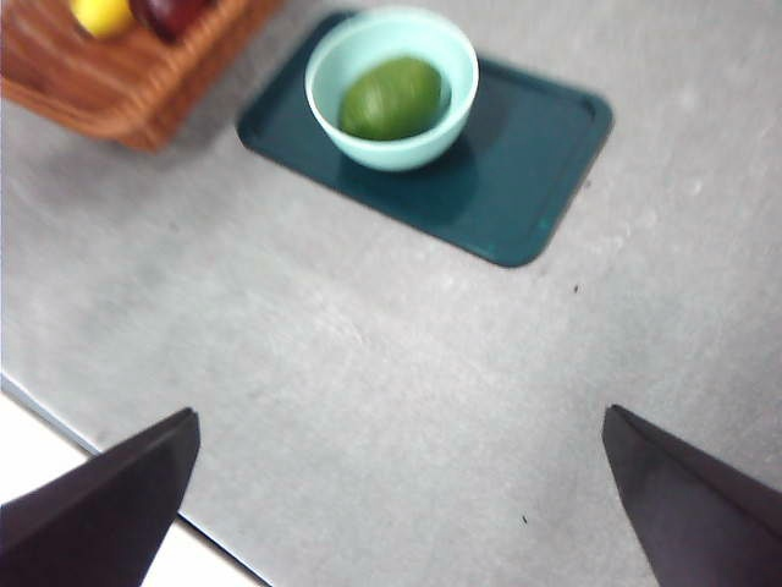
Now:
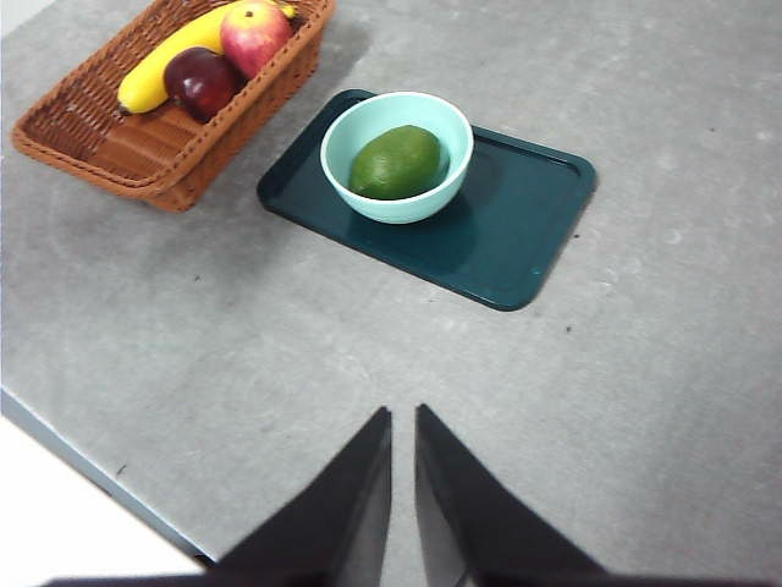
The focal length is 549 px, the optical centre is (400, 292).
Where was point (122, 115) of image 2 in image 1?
[82, 38]
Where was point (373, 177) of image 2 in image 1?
[366, 115]
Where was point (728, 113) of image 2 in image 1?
[759, 44]
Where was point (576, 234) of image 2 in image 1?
[587, 182]
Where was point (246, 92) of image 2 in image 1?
[221, 11]
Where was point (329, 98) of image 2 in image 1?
[317, 21]
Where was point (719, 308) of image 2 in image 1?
[738, 267]
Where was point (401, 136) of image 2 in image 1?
[397, 66]
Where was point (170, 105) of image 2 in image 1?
[136, 27]
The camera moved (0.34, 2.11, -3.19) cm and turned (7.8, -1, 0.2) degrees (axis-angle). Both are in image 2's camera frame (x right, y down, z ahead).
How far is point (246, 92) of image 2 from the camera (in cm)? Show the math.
In image 1: (221, 11)
Lens distortion: small
Corrected for the turn = (221, 11) rotated by (-7.8, 1, -0.2) degrees = (241, 101)
Shift in y = 101 − 92 = 9 px, too small to triangulate
Estimated depth ≈ 48.2 cm
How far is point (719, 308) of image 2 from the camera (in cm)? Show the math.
In image 1: (738, 267)
Lens distortion: small
Corrected for the turn = (738, 267) rotated by (-7.8, 1, -0.2) degrees = (752, 341)
Shift in x = 752 − 719 = 33 px
Pixels from centre = 752 − 400 = 352 px
Depth = (focal length × move right − pixels from centre × move ahead) ÷ shift = (549 × 0.34 − 352 × (-3.19)) ÷ 33 = (186.66 − (-1122.88)) ÷ 33 = 1309.54 ÷ 33 = 39.7 cm
